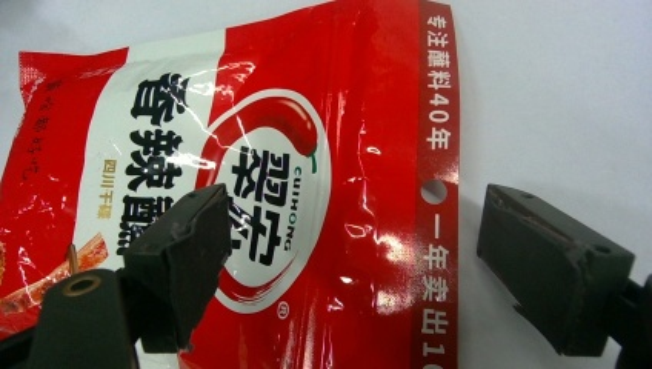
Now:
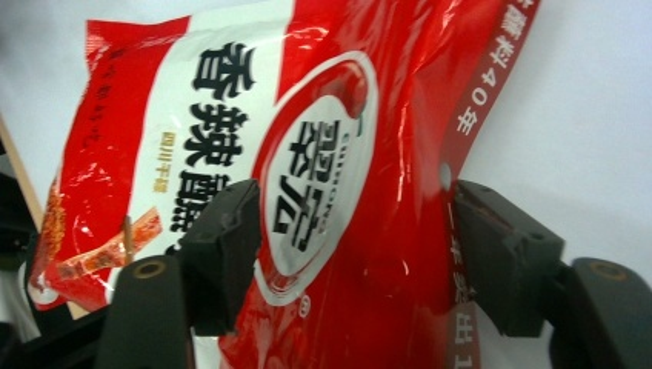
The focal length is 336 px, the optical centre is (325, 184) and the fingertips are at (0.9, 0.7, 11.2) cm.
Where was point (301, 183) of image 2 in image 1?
[248, 203]
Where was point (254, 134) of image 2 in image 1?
[191, 156]
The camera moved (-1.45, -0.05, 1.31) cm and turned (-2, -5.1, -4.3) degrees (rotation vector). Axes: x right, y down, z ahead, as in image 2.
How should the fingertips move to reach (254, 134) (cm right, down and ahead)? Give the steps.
In image 1: (191, 156)
Lens distortion: small
Without the rotation = (191, 156) rotated by (2, 5.1, 4.3) degrees = (227, 137)
Parallax in x = 227 - 254 = -27 px
Pixels from centre = 227 - 325 = -98 px
Depth = (focal length * move right - pixels from centre * move ahead) / parallax = (336 * (-1.45) - (-98) * 1.31) / (-27) = (-487.2 - (-128.38)) / (-27) = -358.82 / (-27) = 13.3 cm
Right of the camera = (x - centre x) * depth / focal length = (254 - 325) * 13.3 / 336 = -2.8 cm
Down from the camera = (y - centre y) * depth / focal length = (134 - 184) * 13.3 / 336 = -2.0 cm
From the fingertips = (right, down, depth) - fingertips = (-2.8, -2.0, 13.3) - (0.9, 0.7, 11.2) = (-3.7, -2.7, 2.1) cm
Between the fingers? no
